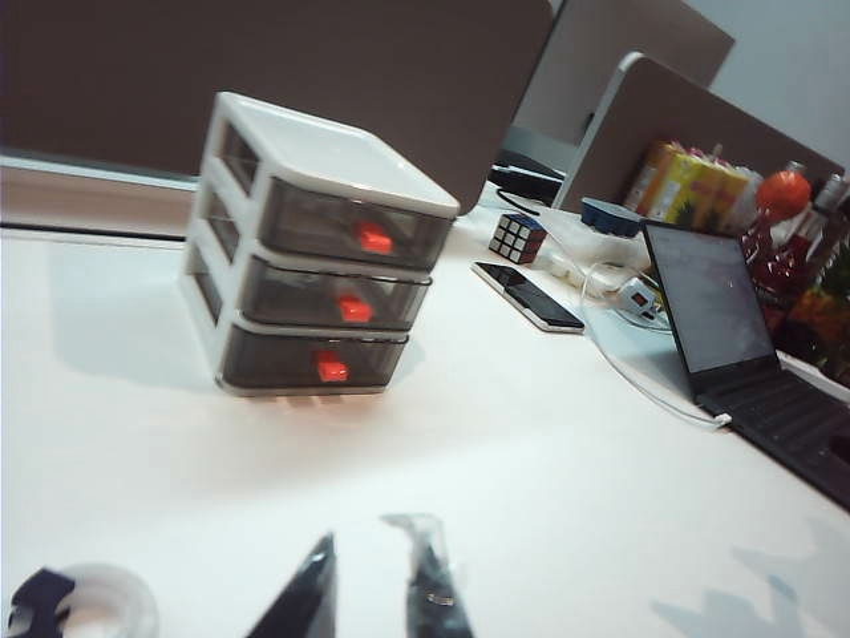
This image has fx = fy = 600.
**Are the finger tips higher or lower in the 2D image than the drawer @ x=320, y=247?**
Lower.

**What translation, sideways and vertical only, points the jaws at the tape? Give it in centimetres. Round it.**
14 centimeters left; 14 centimeters down.

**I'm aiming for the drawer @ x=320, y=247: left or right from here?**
Left.

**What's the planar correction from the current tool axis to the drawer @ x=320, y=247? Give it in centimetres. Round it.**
7 centimeters left; 7 centimeters down.

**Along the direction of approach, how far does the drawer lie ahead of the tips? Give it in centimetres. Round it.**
29 centimeters.

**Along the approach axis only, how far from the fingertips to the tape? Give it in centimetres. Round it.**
9 centimeters.

